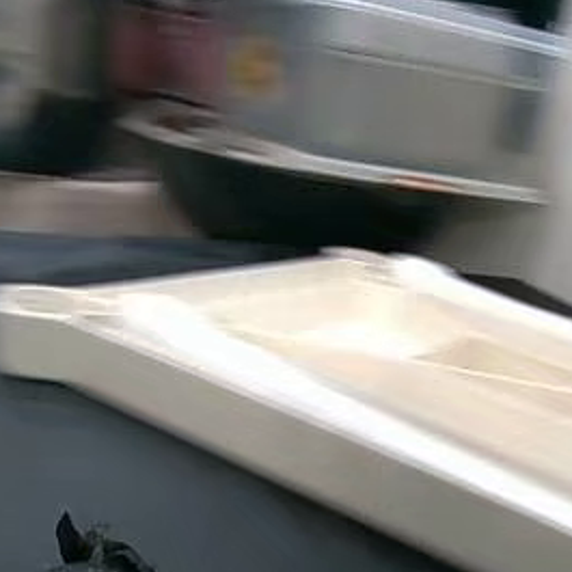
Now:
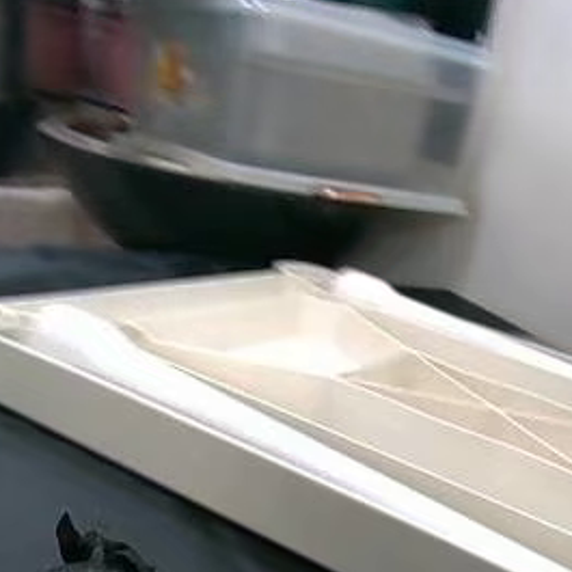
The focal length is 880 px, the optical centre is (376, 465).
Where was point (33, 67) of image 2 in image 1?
[120, 66]
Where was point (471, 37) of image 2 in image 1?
[549, 28]
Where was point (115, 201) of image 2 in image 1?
[197, 193]
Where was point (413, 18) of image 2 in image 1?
[491, 9]
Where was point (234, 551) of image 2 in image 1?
[312, 523]
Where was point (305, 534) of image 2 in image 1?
[381, 507]
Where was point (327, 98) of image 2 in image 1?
[404, 89]
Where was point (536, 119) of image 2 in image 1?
out of view
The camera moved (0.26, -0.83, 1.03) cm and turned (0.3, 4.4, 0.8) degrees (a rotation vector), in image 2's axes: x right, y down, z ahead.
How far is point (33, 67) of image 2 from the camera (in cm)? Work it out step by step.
In image 1: (120, 66)
Lens distortion: small
Corrected for the turn = (120, 66) rotated by (-0.3, -4.4, -0.8) degrees = (40, 65)
Parallax in x = 40 - 33 = 7 px, too small to triangulate
Estimated depth: about 99.9 cm
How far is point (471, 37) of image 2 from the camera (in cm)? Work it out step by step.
In image 1: (549, 28)
Lens distortion: small
Corrected for the turn = (549, 28) rotated by (-0.3, -4.4, -0.8) degrees = (473, 37)
Parallax in x = 473 - 471 = 2 px, too small to triangulate
Estimated depth: about 84.4 cm
